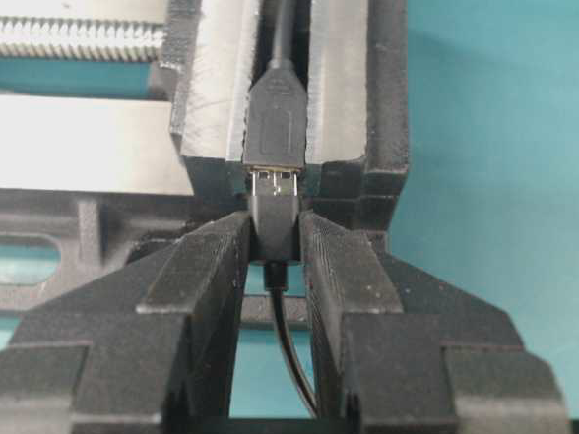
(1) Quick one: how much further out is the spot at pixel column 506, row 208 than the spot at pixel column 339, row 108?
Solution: About 4.6 cm further away.
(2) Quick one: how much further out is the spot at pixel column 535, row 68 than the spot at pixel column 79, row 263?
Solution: About 5.9 cm further away.
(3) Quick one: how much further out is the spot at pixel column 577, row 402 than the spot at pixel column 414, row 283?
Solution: About 9.3 cm further away.
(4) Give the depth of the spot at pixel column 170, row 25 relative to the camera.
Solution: That's 19.5 cm.
